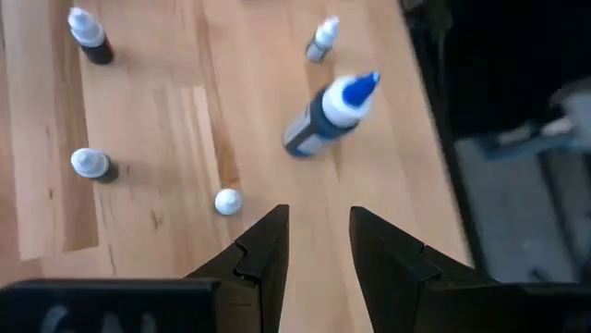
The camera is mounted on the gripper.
Tell me if the tool tip is pointed at the white cap located at <228, 202> with no more than 0.05m of miss. Reply YES or NO. -> NO
What distance along the pointing axis separates the jaws from the white cap located at <228, 202>? Give it in m. -> 0.084m
